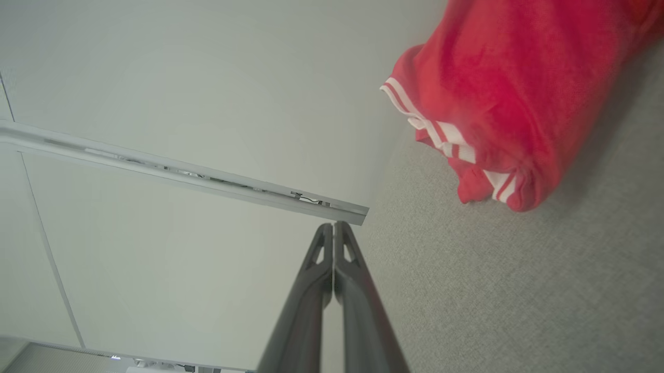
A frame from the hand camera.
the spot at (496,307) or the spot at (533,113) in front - The spot at (533,113)
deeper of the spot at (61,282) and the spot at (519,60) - The spot at (61,282)
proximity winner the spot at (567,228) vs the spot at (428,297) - The spot at (567,228)
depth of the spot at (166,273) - 779 millimetres
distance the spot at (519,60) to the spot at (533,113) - 34 millimetres
